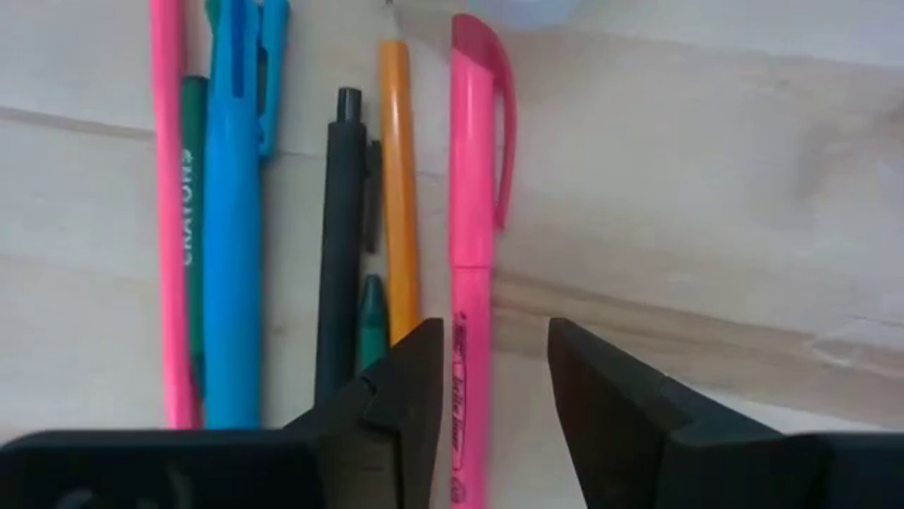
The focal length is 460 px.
After turning this image a quarter turn counterclockwise, is the orange pencil at [399, 185] above or below the thin pink pencil at [171, 200]?
Answer: above
Someone sharing the camera's viewpoint is told to glance toward the thin pink pencil at [171, 200]. With 12 o'clock straight ahead, should they glance nearer 3 o'clock or 9 o'clock?
Answer: 9 o'clock
Does moving the blue pen at [233, 212] to the image centre require increasing its x-coordinate?
Answer: yes
In the camera image, which side of the blue pen at [233, 212], right or left, is the one farther from the gripper?
Answer: left
